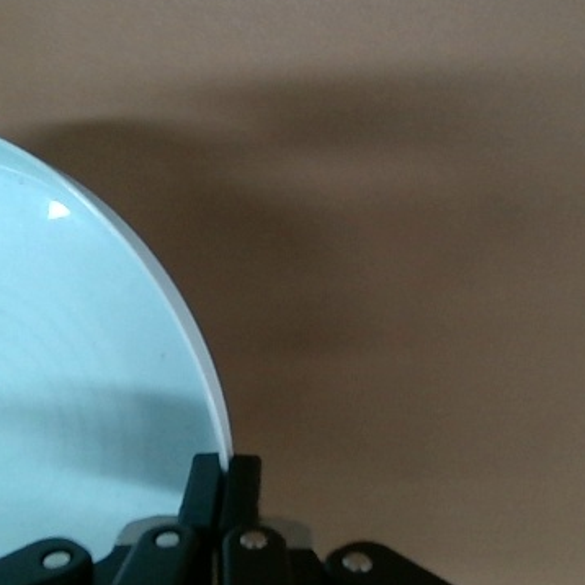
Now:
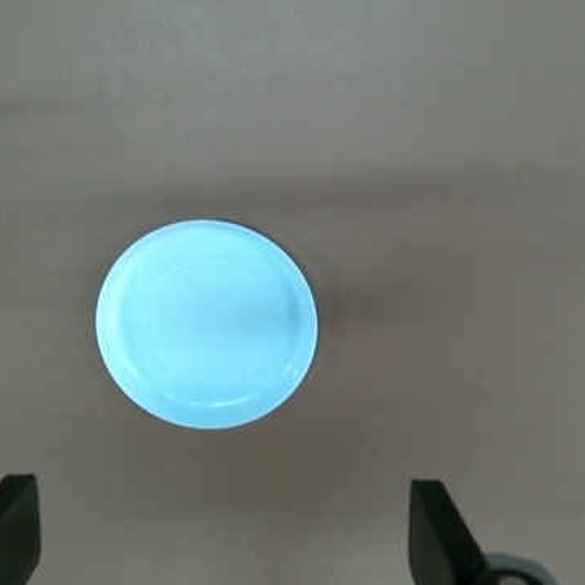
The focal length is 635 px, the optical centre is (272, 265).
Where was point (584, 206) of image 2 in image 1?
out of view
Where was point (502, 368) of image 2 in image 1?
out of view
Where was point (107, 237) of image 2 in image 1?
out of view
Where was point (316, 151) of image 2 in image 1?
[383, 52]
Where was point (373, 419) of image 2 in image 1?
[448, 512]
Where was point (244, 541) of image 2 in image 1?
out of view
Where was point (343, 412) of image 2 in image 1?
[400, 500]
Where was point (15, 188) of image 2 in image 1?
out of view
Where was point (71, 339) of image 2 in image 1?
out of view
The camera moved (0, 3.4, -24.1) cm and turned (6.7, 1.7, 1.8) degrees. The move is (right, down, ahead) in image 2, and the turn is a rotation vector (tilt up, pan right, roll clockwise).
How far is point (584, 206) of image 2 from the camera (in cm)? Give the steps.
Same point in image 1: out of view, so can't triangulate
Estimated depth: about 52.2 cm
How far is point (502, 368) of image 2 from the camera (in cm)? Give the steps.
Same point in image 1: out of view, so can't triangulate
Estimated depth: about 56.0 cm
